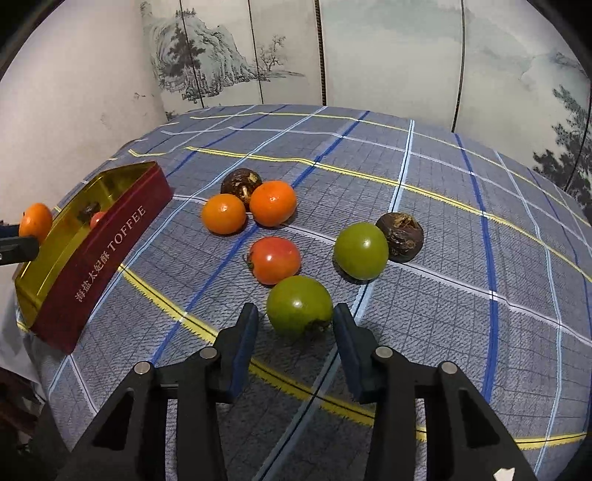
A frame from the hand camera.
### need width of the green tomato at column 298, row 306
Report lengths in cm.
around 3.4 centimeters

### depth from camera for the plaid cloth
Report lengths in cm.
around 15.3 centimeters

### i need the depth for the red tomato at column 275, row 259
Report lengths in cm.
around 14.1 centimeters

